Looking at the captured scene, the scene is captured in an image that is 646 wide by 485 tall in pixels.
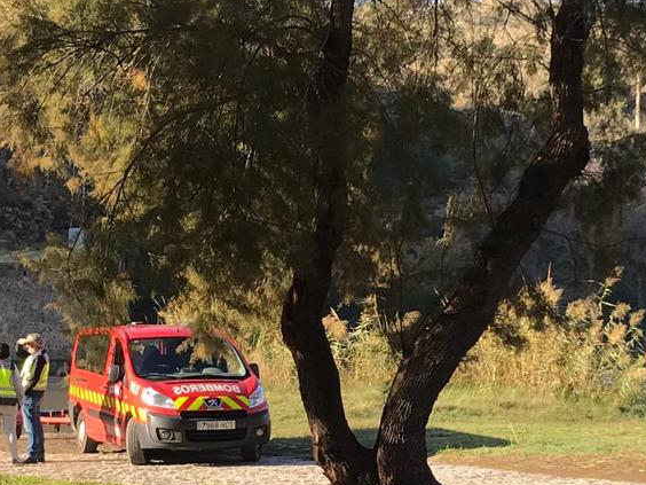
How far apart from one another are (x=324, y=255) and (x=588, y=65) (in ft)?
7.94

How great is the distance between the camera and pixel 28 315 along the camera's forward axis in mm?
48024

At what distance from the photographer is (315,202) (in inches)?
306

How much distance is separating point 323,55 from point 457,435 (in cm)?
1014

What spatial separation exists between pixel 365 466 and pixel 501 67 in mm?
3013

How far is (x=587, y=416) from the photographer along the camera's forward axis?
1964 cm

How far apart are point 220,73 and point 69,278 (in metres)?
1.90

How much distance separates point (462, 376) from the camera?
72.6 feet

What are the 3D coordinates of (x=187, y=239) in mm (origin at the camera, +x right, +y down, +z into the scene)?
(-841, -23, 7786)

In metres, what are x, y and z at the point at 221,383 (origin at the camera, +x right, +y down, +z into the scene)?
(-1.23, 1.71, 15.31)

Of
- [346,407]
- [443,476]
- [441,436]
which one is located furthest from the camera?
[346,407]

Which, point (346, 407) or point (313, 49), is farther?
point (346, 407)

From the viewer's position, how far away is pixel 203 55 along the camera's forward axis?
7463 mm

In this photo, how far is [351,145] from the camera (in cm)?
772

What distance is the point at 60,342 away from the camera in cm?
4990

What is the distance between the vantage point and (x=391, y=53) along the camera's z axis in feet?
28.6

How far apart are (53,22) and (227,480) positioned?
6464mm

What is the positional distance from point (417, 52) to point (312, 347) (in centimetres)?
218

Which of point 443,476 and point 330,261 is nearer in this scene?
point 330,261

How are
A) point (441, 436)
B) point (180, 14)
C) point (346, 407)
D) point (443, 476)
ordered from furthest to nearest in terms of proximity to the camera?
point (346, 407)
point (441, 436)
point (443, 476)
point (180, 14)

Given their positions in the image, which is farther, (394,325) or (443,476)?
(443,476)

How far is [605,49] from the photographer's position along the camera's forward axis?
8.19m

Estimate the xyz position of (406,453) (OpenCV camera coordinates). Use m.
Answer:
(0.54, 1.35, 8.09)
